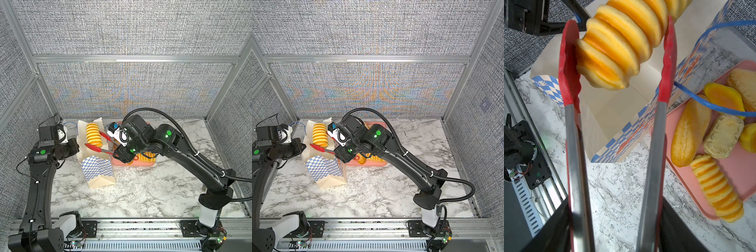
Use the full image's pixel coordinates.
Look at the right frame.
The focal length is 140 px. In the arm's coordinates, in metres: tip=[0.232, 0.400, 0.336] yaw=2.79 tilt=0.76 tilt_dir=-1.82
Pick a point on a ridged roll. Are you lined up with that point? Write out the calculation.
Ridged roll: pixel (616, 43)
Spot straight below the gripper: (624, 173)
Gap right in the picture ≈ 0.004 m
Gap up in the picture ≈ 0.102 m
Picture right, in the arm's axes = (cos(yaw), sin(yaw)) = (cos(2.79), sin(2.79)) = (-0.939, 0.344)
Picture up, in the arm's axes = (-sin(yaw), cos(yaw)) = (-0.344, -0.939)
Move = gap right × picture right + gap up × picture up = 0.004 × (-0.939, 0.344) + 0.102 × (-0.344, -0.939) = (-0.039, -0.094) m
Goal = tip + move = (0.232, 0.400) + (-0.039, -0.094) = (0.193, 0.306) m
Length of the move = √((-0.039)² + (-0.094)²) = 0.102 m
Lined up (within 0.02 m)? 0.102 ≥ 0.02, so no
